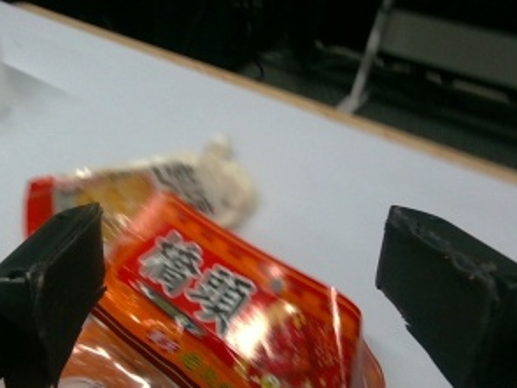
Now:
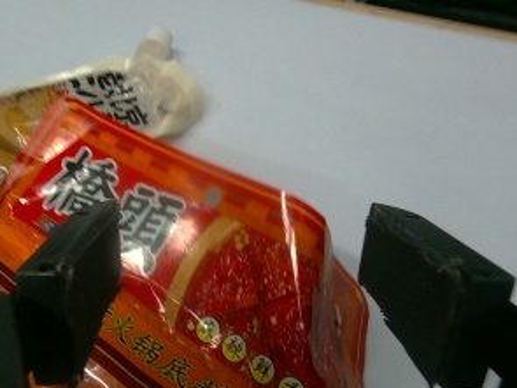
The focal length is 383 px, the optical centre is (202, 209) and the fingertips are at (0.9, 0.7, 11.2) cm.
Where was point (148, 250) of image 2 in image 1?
[224, 319]
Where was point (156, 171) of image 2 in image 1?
[232, 257]
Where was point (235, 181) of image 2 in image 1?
[294, 275]
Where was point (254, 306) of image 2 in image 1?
[308, 371]
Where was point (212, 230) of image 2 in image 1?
[276, 310]
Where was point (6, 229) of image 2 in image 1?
[111, 289]
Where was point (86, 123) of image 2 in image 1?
[176, 213]
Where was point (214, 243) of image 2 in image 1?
[277, 320]
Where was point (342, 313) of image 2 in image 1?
[367, 383]
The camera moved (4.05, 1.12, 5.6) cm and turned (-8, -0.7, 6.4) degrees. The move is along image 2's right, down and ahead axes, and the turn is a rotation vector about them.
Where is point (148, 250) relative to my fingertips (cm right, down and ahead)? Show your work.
Match in image 1: (224, 319)
Lens distortion: small
Without the rotation = (224, 319) rotated by (8, 0.7, -6.4) degrees = (237, 260)
Disparity in x = 237 − 148 = 89 px
Pixels from centre = 237 − 202 = 35 px
Depth = (focal length × move right − pixels from centre × move ahead) / disparity = (383 × 4.05 − 35 × 5.6) / 89 = (1551.15 − 196) / 89 = 1355.15 / 89 = 15.2 cm
Right of the camera = (x − centre x) × depth / focal length = (148 − 202) × 15.2 / 383 = -2.1 cm
Down from the camera = (y − centre y) × depth / focal length = (250 − 209) × 15.2 / 383 = 1.6 cm
Offset = (right, down, depth) − fingertips = (-2.1, 1.6, 15.2) − (0.9, 0.7, 11.2) = (-3.0, 0.9, 4.0) cm
Would closing now pinch that exact spot? no
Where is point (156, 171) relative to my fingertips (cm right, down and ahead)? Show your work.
Match in image 1: (232, 257)
Lens distortion: small
Without the rotation = (232, 257) rotated by (8, 0.7, -6.4) degrees = (239, 200)
Disparity in x = 239 − 156 = 83 px
Pixels from centre = 239 − 202 = 37 px
Depth = (focal length × move right − pixels from centre × move ahead) / disparity = (383 × 4.05 − 37 × 5.6) / 83 = (1551.15 − 207.2) / 83 = 1343.95 / 83 = 16.2 cm
Right of the camera = (x − centre x) × depth / focal length = (156 − 202) × 16.2 / 383 = -1.9 cm
Down from the camera = (y − centre y) × depth / focal length = (171 − 209) × 16.2 / 383 = -1.6 cm
Offset = (right, down, depth) − fingertips = (-1.9, -1.6, 16.2) − (0.9, 0.7, 11.2) = (-2.8, -2.3, 5.0) cm
Would closing now pinch that exact spot? no
